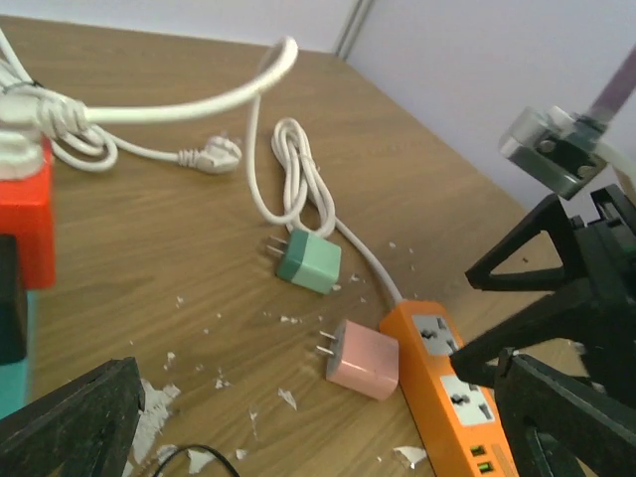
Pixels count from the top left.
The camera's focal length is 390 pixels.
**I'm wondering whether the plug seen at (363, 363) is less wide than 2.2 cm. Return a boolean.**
False

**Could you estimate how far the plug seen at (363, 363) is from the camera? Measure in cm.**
Approx. 25.5 cm

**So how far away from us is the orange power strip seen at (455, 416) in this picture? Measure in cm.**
Approx. 24.9 cm

